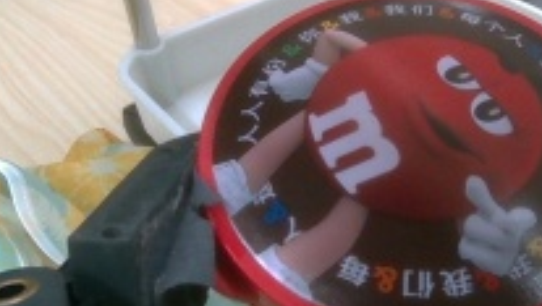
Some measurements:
Out of the red-lidded tub at (412, 166) and point (176, 14), which is closer in?
red-lidded tub at (412, 166)
Out of point (530, 281) and point (223, 17), which is closer in?
point (530, 281)
depth of point (339, 257)
Give it in centimetres.
7.4
what depth is point (519, 173) at
Give it in centimetres.
7.7
Say the depth of point (509, 192). Give it in centimetres.
7.6
How far off is point (441, 286) from whoever took this picture in centimetres?
7.0
What distance is there between point (339, 257) and the red-lidded tub at (412, 166) in centimetres?
1.7
